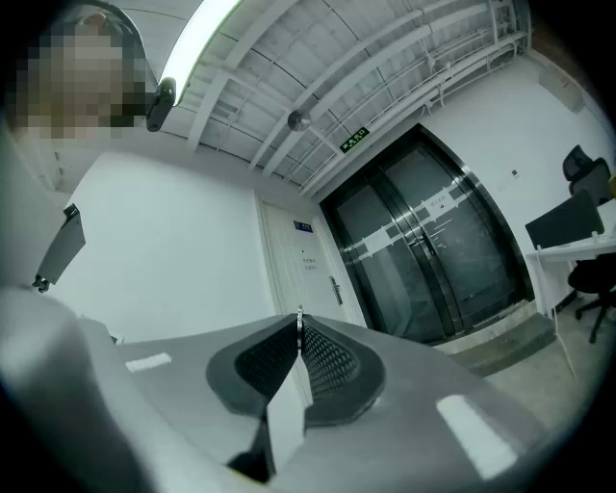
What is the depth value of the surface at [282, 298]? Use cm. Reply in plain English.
In camera coordinates, the surface at [282, 298] has a depth of 104.4 cm.
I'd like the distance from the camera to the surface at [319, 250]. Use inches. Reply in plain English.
The surface at [319, 250] lies at roughly 68.1 in from the camera.
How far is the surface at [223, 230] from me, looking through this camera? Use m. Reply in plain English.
The surface at [223, 230] is at a depth of 0.977 m.
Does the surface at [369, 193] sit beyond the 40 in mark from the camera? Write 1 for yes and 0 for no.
1
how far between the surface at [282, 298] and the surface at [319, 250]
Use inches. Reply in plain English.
The vector from the surface at [282, 298] to the surface at [319, 250] has a length of 32.6 in.
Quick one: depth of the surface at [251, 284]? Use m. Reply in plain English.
The surface at [251, 284] is at a depth of 0.939 m.
